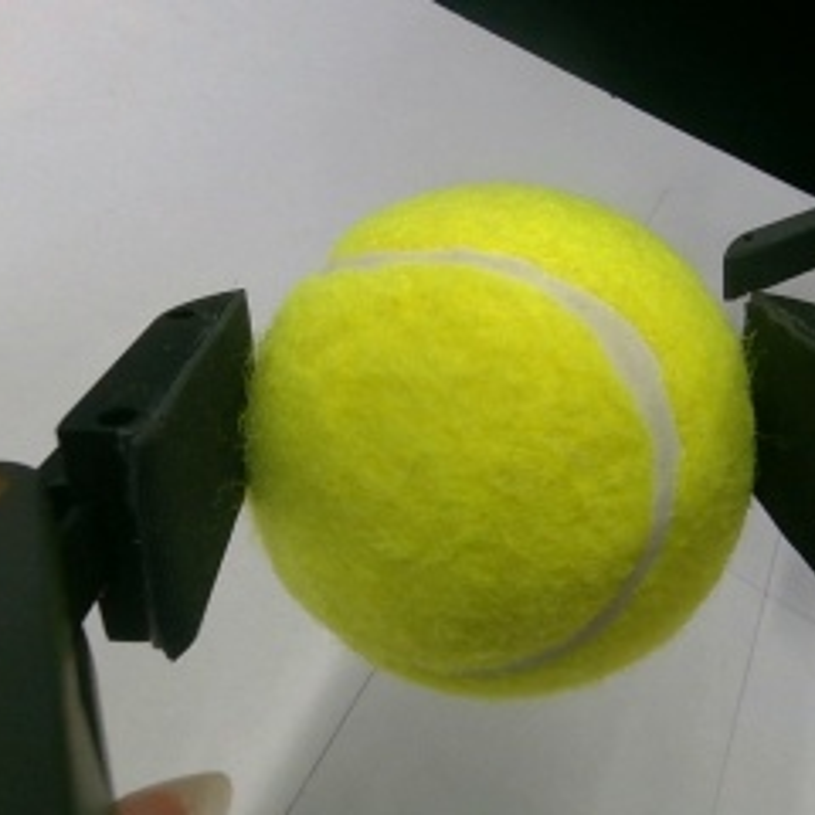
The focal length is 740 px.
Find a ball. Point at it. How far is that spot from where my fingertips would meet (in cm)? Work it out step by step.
Where the fingertips would meet: pixel (480, 376), depth ≈ 10.8 cm
Ball: pixel (500, 432), depth ≈ 8.4 cm
Forward = object depth − fingertip depth = 8.4 − 10.8 = -2.4 cm
Right of the fingertips ≈ 0.1 cm
Down from the fingertips ≈ 0.7 cm
Straight-line distance = √(forward² + right² + down²) = √((-2.4)² + 0.1² + 0.7²) = 2.5 cm
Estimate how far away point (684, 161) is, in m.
0.38
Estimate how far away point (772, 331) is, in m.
0.10
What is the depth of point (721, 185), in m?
0.38
